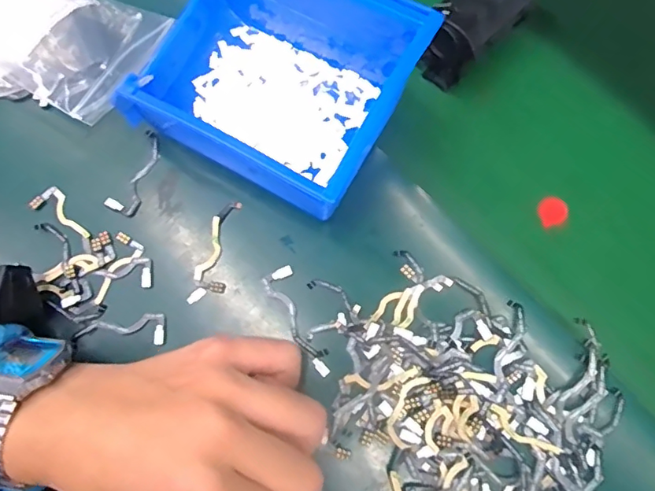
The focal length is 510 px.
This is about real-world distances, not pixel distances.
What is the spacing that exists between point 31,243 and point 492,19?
0.969 feet

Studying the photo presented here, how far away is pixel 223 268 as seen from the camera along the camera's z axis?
292 mm

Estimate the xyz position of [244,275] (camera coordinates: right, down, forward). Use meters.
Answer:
(-0.048, 0.017, 0.291)

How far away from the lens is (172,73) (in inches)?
11.41

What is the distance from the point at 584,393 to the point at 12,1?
1.265 ft

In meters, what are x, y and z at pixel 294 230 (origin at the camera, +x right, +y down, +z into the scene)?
(-0.019, -0.009, 0.295)

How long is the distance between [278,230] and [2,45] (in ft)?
0.680

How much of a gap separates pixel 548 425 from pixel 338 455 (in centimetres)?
10.6

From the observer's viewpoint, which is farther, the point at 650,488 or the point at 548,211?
the point at 548,211

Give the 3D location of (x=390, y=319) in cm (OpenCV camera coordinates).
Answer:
(3.4, 4.0, 28.2)

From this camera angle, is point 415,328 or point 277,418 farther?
point 415,328

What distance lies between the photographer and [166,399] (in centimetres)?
21.3

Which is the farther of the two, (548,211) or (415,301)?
(548,211)

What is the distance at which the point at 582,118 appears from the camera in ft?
1.096

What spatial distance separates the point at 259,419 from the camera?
215 mm

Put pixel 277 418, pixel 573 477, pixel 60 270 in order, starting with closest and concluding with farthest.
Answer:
pixel 277 418
pixel 573 477
pixel 60 270

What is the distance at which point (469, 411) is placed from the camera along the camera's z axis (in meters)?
0.266

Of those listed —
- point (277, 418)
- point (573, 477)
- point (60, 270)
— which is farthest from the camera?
point (60, 270)

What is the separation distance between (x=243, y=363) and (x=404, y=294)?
99 millimetres

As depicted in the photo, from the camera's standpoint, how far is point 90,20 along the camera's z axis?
31.8 cm

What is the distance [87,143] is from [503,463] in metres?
0.297

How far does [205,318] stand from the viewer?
11.21 inches

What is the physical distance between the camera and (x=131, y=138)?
307 millimetres
